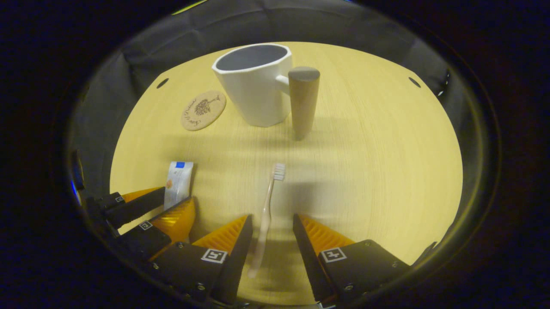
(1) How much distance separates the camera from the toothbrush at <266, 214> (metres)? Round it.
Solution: 0.15 metres
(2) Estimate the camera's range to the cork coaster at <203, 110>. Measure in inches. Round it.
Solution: 8 inches
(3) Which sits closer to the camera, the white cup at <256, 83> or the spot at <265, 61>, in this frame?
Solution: The white cup at <256, 83>
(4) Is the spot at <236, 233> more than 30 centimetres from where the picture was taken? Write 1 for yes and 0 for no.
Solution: 0
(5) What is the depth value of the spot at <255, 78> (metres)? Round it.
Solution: 0.09 metres
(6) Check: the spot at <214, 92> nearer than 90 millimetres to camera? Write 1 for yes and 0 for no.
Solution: 0
